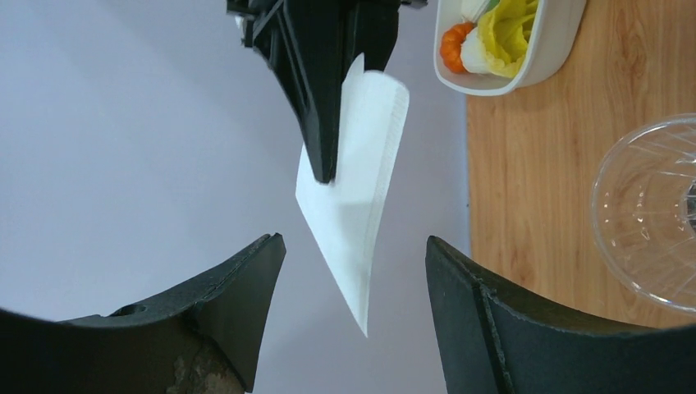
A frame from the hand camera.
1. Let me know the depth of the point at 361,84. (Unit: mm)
138 mm
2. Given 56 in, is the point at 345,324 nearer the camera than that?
yes
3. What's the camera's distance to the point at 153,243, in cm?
61.3 cm
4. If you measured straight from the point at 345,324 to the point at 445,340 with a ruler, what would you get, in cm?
60.9 cm
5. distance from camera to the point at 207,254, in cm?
63.3 cm
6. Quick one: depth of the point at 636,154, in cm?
21.4 cm
